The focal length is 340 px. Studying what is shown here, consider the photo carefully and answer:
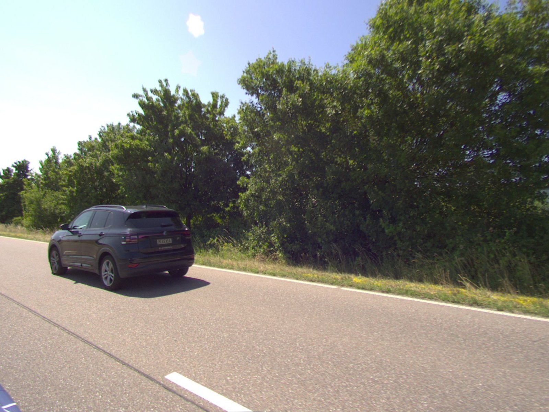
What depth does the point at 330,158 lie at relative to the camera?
9.88 m

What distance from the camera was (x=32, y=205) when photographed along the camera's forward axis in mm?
28302

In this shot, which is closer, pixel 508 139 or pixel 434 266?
pixel 508 139

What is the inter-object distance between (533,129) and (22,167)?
4393 centimetres

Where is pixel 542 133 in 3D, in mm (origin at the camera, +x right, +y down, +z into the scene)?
(6554, -1739, 8817)

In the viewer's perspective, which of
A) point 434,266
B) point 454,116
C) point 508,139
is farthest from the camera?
point 454,116

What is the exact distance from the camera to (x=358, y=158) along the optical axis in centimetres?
1078

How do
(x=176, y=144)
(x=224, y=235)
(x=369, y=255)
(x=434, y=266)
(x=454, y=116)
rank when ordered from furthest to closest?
1. (x=176, y=144)
2. (x=369, y=255)
3. (x=454, y=116)
4. (x=434, y=266)
5. (x=224, y=235)

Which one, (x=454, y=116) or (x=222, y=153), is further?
(x=222, y=153)

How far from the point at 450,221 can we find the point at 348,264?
362cm

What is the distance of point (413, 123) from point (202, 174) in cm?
901

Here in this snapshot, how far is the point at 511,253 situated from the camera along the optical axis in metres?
7.80

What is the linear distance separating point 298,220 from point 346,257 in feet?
5.64

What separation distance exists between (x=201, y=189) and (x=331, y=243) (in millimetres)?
8483

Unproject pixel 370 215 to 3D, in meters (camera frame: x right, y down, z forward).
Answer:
(2.81, 0.28, 10.24)

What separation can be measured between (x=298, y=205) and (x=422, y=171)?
444 centimetres

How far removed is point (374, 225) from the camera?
9391mm

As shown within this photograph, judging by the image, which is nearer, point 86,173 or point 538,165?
point 538,165

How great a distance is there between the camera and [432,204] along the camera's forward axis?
1051 centimetres

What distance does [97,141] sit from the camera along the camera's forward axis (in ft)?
82.6

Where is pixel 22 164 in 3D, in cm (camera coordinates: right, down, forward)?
(-2784, -449, 3611)

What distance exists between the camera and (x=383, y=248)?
991 cm

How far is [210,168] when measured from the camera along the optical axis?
1472cm
